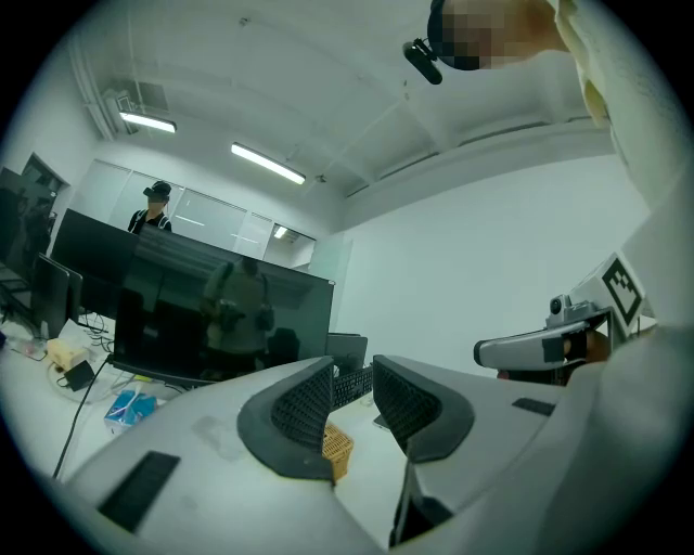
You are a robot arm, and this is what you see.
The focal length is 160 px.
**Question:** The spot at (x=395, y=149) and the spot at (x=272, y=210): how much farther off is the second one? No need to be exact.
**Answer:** 0.5 m

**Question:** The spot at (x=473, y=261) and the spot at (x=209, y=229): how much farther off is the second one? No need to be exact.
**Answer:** 0.8 m

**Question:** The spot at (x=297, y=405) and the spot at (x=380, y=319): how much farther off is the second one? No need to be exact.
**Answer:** 1.7 m

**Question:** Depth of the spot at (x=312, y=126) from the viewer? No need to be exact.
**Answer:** 1.9 m

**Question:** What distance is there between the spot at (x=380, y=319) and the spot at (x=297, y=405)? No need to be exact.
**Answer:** 1.8 m

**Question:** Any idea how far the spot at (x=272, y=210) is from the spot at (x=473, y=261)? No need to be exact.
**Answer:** 3.0 m

